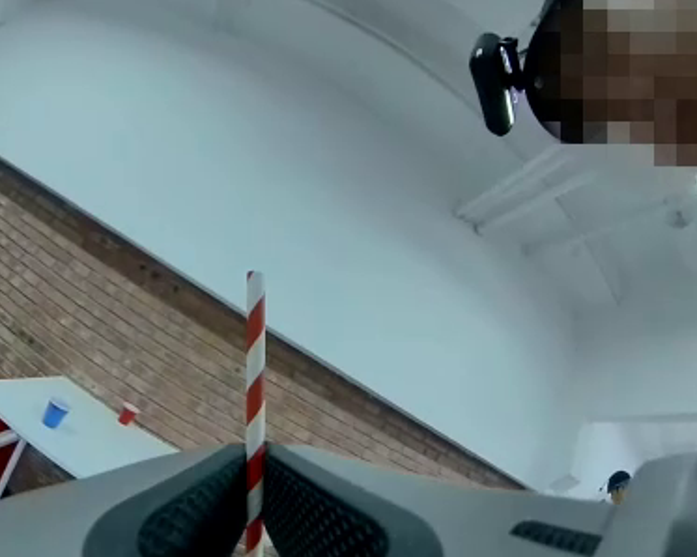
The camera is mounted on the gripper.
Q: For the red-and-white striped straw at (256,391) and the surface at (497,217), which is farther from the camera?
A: The surface at (497,217).
